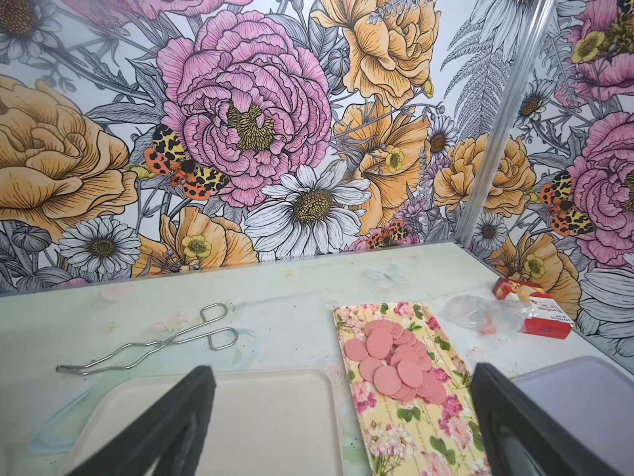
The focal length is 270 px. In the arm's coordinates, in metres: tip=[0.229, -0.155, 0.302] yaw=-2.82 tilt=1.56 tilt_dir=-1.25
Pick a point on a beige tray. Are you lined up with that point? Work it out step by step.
Beige tray: at (270, 421)
Spot straight below the gripper: below the image
Error right in the image ≈ -0.065 m
Error up in the image ≈ 0.148 m
Image right, in the arm's axes = (cos(yaw), sin(yaw)) = (cos(-2.82), sin(-2.82)) = (-0.949, -0.316)
Image up, in the arm's axes = (-sin(yaw), cos(yaw)) = (0.316, -0.949)
Move = error right × image right + error up × image up = -0.065 × (-0.949, -0.316) + 0.148 × (0.316, -0.949) = (0.108, -0.120) m
Target = tip + move = (0.229, -0.155) + (0.108, -0.120) = (0.337, -0.275) m
Length of the move = √(0.108² + (-0.120)²) = 0.161 m
Lined up (within 0.02 m)? 0.161 ≥ 0.02, so no
